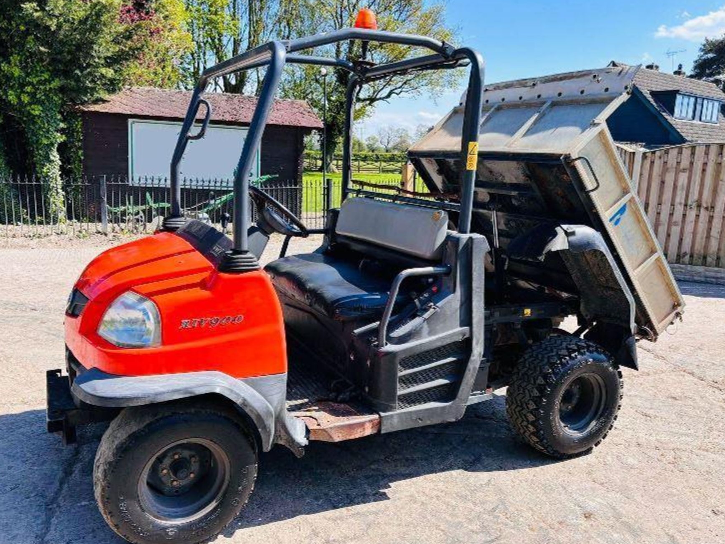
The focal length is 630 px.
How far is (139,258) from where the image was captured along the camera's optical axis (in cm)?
343

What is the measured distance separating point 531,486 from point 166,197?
1360 cm

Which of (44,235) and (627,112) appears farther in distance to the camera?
(627,112)

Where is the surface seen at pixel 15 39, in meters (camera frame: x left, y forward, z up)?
(7.37, 13.23, 4.92)

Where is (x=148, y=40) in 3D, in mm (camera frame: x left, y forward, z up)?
(5361, 15664, 5793)

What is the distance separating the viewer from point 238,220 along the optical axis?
293cm

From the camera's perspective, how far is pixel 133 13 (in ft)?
52.8

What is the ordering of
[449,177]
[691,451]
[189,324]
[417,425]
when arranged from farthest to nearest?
[449,177]
[691,451]
[417,425]
[189,324]

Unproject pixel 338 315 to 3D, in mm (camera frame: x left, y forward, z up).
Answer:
(139, 3699, -257)

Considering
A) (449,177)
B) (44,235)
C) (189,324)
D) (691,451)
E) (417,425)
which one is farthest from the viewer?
(44,235)

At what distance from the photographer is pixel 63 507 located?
3378 millimetres

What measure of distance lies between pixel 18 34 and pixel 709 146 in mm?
13552

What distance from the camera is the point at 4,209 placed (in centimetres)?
1411

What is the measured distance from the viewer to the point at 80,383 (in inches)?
113

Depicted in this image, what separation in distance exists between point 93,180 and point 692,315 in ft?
43.3

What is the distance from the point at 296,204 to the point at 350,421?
13239 millimetres

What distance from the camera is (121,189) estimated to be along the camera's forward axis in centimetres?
1536

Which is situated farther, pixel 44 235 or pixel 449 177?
pixel 44 235

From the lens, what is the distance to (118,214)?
14.6m

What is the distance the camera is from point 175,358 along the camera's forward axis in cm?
295

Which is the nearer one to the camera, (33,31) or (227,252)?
(227,252)

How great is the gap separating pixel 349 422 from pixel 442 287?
3.11 feet

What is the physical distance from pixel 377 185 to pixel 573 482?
8.02 ft
